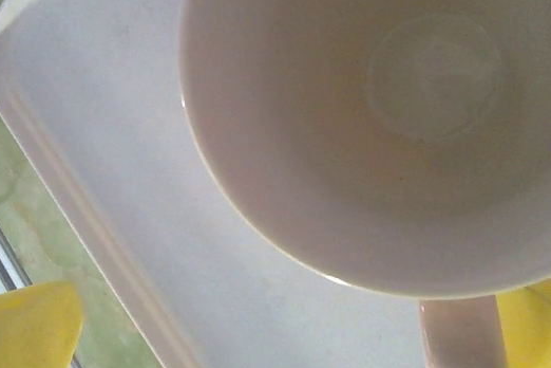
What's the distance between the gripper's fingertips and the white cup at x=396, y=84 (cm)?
8.8 cm
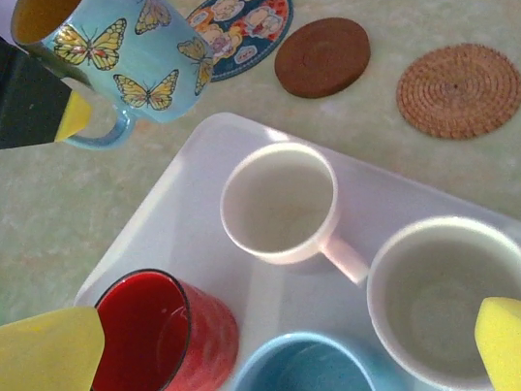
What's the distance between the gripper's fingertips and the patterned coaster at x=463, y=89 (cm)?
32.3 cm
